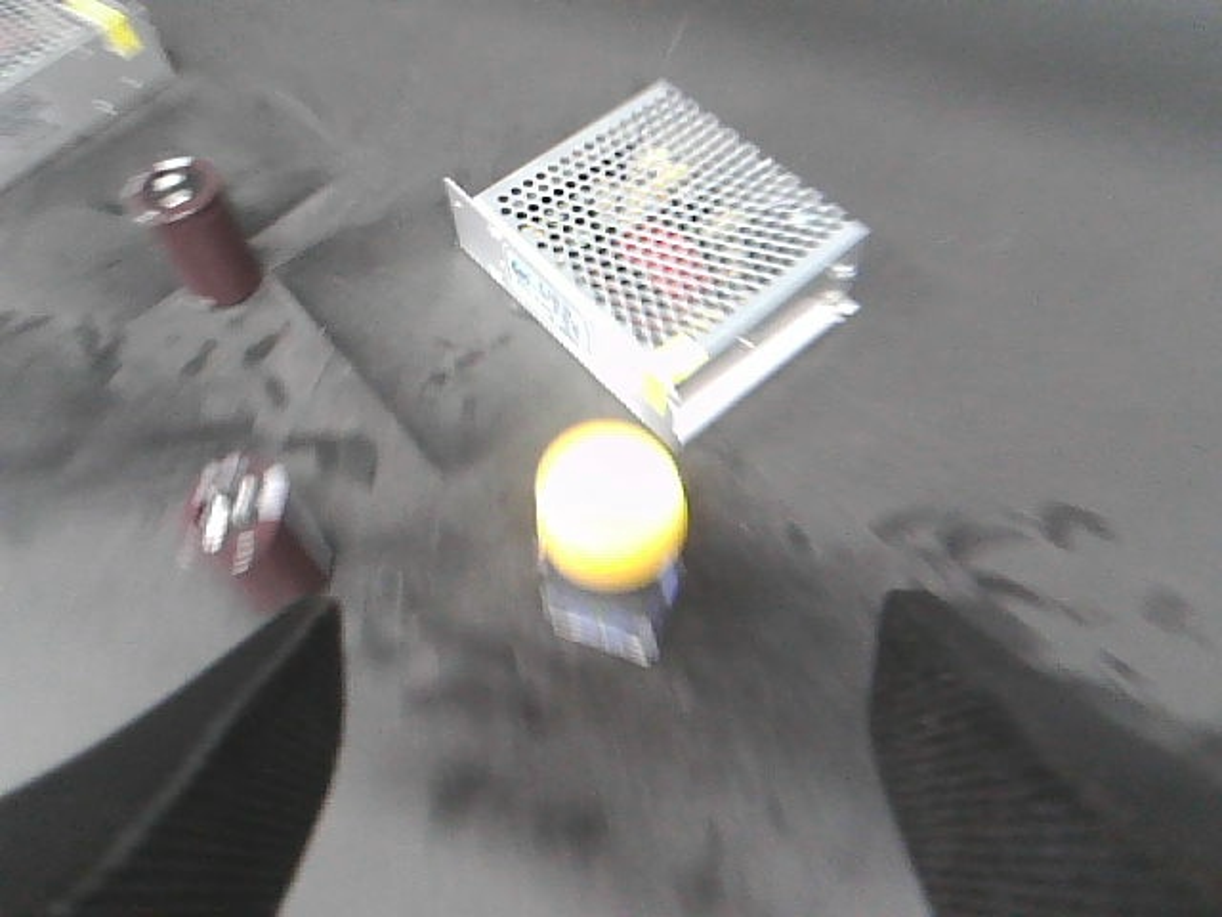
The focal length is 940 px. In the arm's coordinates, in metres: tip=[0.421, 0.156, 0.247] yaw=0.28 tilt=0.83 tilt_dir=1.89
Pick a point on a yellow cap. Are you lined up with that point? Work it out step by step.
Yellow cap: at (608, 488)
Going straight down, the gripper lands at: (619, 798)
Gap right in the image ≈ -0.003 m
Gap up in the image ≈ 0.069 m
Image right, in the arm's axes = (cos(yaw), sin(yaw)) = (cos(0.28), sin(0.28)) = (0.961, 0.276)
Image up, in the arm's axes = (-sin(yaw), cos(yaw)) = (-0.276, 0.961)
Move = gap right * image right + gap up * image up = -0.003 * (0.961, 0.276) + 0.069 * (-0.276, 0.961) = (-0.022, 0.065) m
Target = tip + move = (0.421, 0.156) + (-0.022, 0.065) = (0.399, 0.221) m
Length of the move = sqrt((-0.022)^2 + 0.065^2) = 0.069 m
Lined up (within 0.02 m)? 0.069 >= 0.02, so no
